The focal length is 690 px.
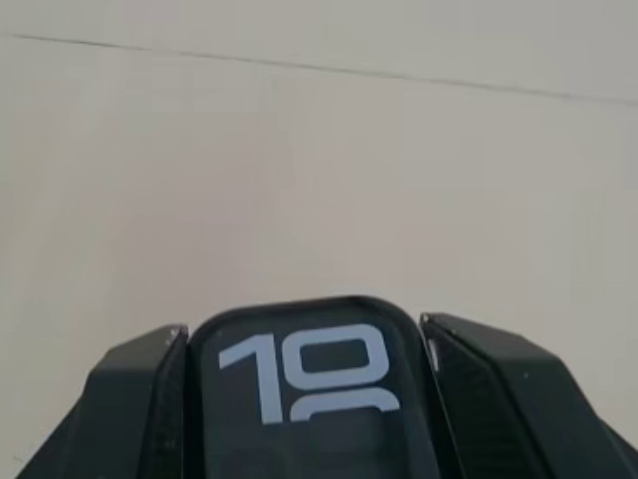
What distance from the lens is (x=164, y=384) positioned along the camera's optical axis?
7.6 cm

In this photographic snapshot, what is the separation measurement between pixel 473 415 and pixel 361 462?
0.56 inches

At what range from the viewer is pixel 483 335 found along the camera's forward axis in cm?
9.0

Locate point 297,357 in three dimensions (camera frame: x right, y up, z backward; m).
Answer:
(-0.003, -0.016, -0.091)

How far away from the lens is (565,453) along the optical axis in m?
0.065

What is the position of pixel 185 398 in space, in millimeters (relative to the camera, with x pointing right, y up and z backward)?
(-18, -21, -89)

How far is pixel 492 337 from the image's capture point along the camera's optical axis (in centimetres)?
8.9

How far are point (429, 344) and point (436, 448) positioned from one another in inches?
0.68

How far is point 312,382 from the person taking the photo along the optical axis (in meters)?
0.089

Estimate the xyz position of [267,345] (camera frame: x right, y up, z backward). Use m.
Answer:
(-0.007, -0.015, -0.093)

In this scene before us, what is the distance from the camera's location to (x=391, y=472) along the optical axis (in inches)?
3.19

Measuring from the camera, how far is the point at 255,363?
0.091 meters

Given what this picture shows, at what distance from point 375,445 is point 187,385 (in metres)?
0.026

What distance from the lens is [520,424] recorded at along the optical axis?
6.9 centimetres

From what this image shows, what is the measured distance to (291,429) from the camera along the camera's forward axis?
0.085 m
